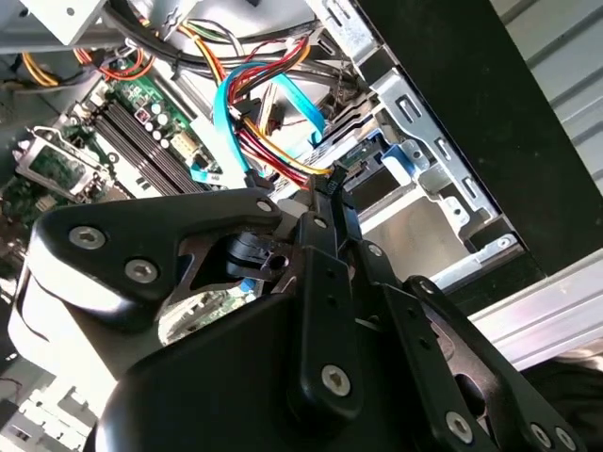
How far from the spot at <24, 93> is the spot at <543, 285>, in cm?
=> Around 51.5 cm, point to point.
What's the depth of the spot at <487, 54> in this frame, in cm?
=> Maybe 13.4 cm.
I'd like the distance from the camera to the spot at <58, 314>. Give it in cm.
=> The spot at <58, 314> sits about 6.9 cm away.
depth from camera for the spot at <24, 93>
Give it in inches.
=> 12.4 in from the camera.
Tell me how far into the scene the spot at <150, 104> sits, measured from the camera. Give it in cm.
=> I'd say 31.1 cm.
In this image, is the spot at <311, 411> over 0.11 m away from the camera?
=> no
